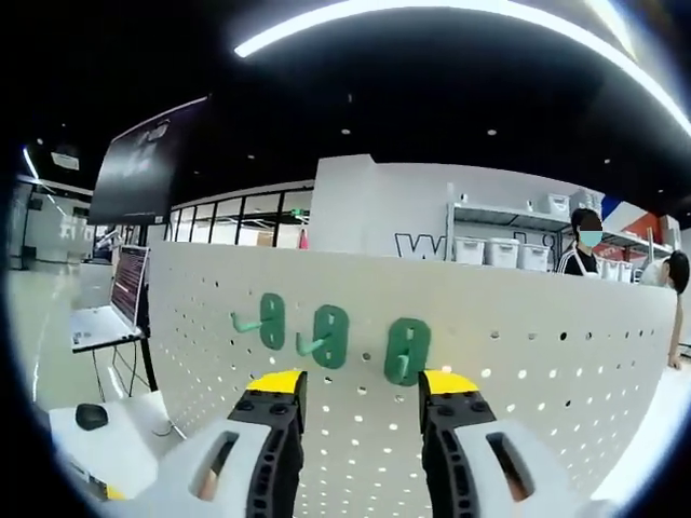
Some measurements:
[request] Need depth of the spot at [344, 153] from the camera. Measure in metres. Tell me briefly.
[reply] From the lens, the spot at [344, 153] is about 2.840 m away.
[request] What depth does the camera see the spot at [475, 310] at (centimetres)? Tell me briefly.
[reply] In this image, the depth of the spot at [475, 310] is roughly 11.9 cm.
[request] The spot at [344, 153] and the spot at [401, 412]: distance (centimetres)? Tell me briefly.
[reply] The distance separating the spot at [344, 153] and the spot at [401, 412] is roughly 316.2 cm.
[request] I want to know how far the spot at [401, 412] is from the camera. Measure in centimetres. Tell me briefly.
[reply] The camera is separated from the spot at [401, 412] by 12.8 cm.
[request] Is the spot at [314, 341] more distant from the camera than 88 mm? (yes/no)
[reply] Yes.
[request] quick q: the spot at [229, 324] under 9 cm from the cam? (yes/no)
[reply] No.
